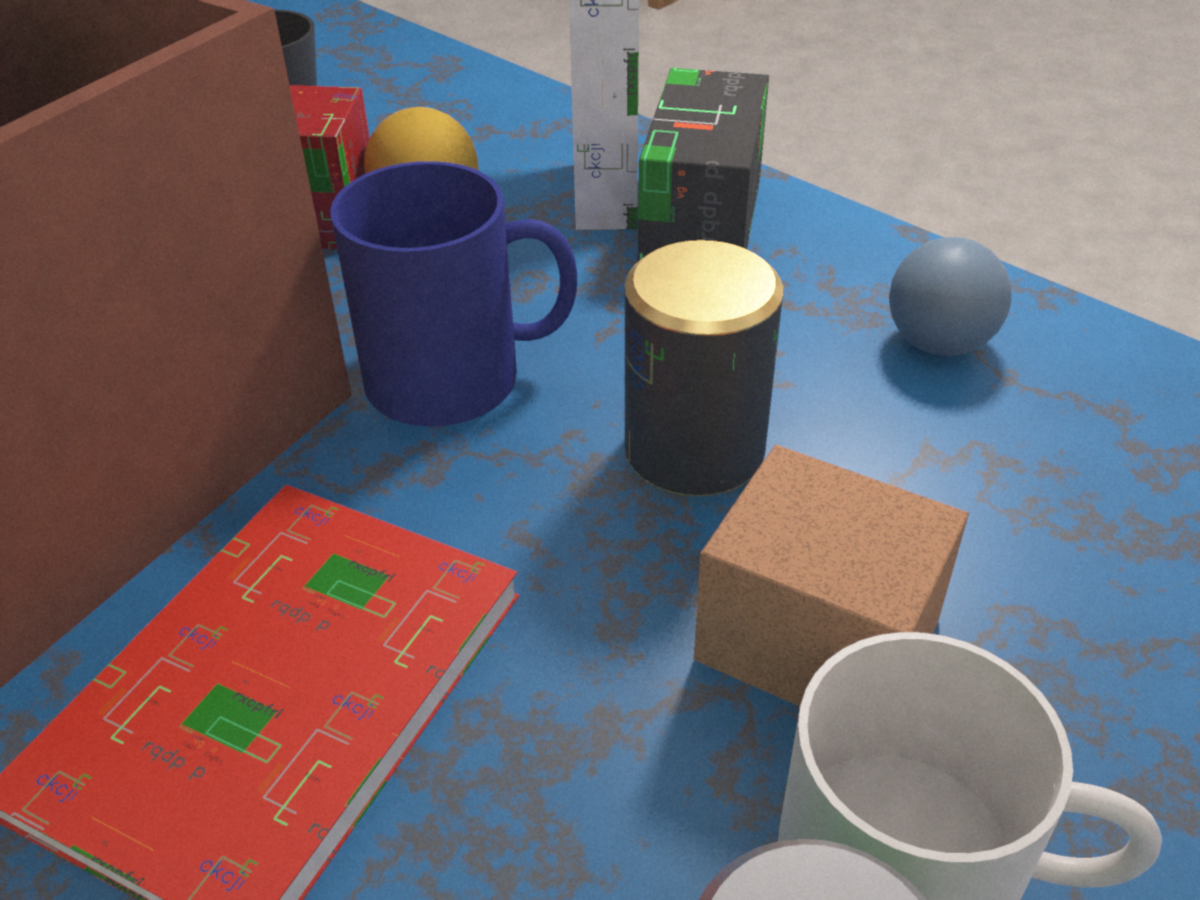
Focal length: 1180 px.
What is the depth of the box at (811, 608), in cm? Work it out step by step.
Physical size ≈ 10.1 cm
Endpoints: (780, 697), (859, 474)
Apparent size = √((859 − 780)² + (697 − 474)²) = 237 px
Distance from the camera = focal length × physical size / apparent size = 1180 × 10.1 / 237 = 50.3 cm
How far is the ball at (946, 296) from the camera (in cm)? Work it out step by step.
Physical size ≈ 6.5 cm
Endpoints: (889, 296), (1011, 296)
Apparent size = 1011 − 889 = 122 px
Distance from the camera = focal length × physical size / apparent size = 1180 × 6.5 / 122 = 62.9 cm
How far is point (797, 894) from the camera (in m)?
0.329
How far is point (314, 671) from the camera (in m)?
0.502
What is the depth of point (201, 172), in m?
0.513
